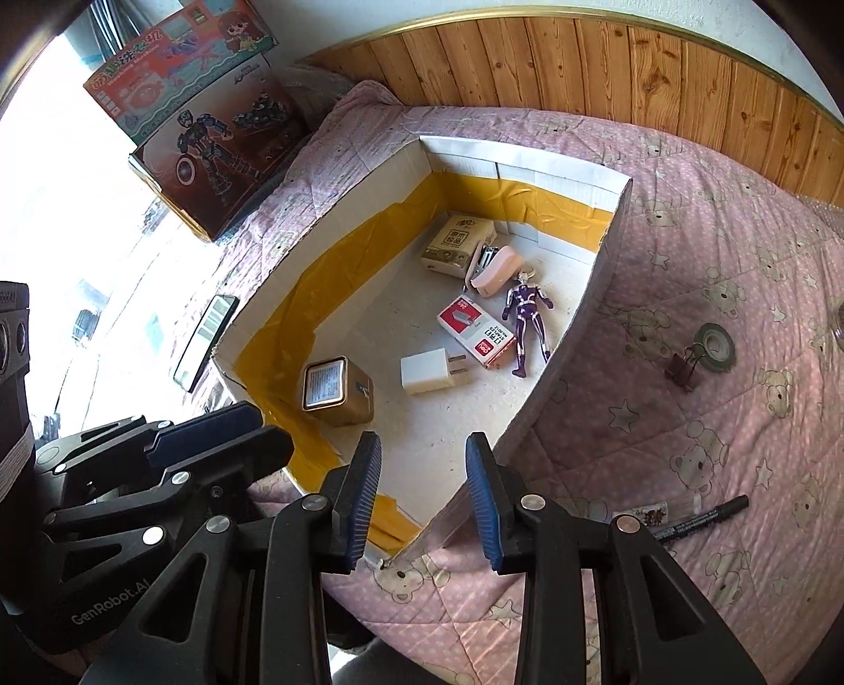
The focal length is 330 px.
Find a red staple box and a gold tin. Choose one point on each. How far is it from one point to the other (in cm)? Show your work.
Red staple box: at (475, 330), depth ≈ 28.7 cm
Gold tin: at (333, 390), depth ≈ 26.5 cm
Offset in the image plane ≈ 13.3 cm
Depth offset = 28.7 - 26.5 = 2.2 cm
Straight-line distance = √(offset in the image plane² + depth offset²) = √(13.3² + 2.2²) = 13.5 cm
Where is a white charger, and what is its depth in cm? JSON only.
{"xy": [430, 370], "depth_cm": 27.7}
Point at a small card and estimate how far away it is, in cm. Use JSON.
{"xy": [646, 514], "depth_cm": 18.5}
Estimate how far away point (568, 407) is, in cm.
24.7
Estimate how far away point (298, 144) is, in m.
0.71
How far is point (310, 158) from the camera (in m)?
0.60
